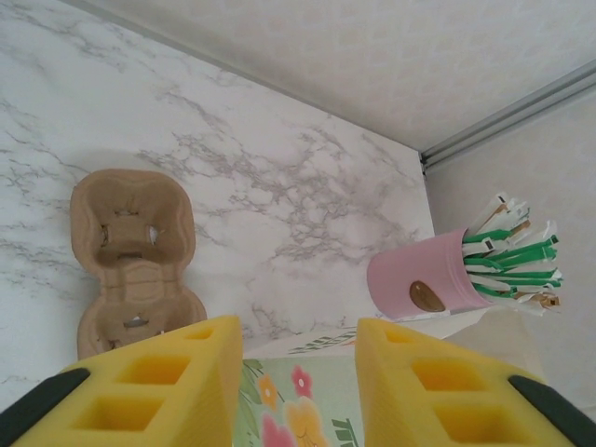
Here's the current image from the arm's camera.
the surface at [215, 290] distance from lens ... 40.5 centimetres
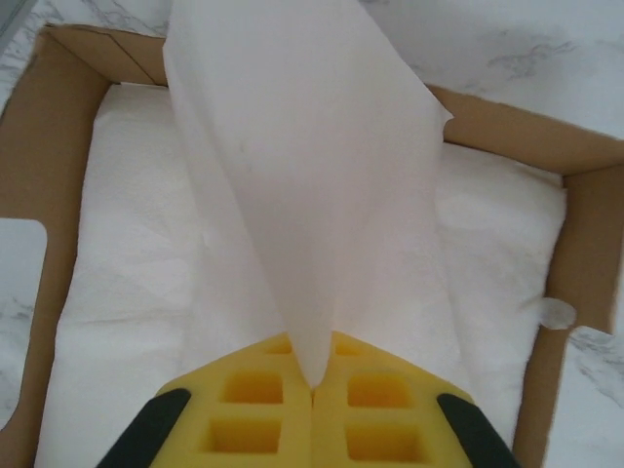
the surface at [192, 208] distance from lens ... 15.7 centimetres
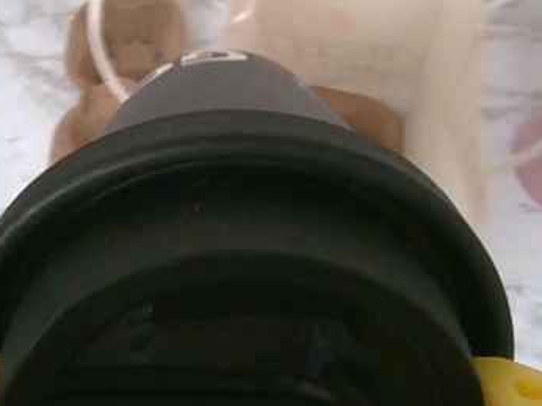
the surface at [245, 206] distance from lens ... 7.8 centimetres
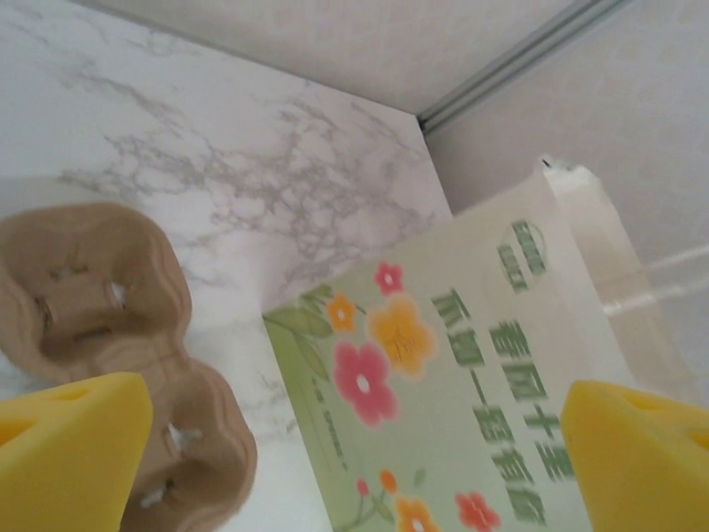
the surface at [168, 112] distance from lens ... 39.3 centimetres
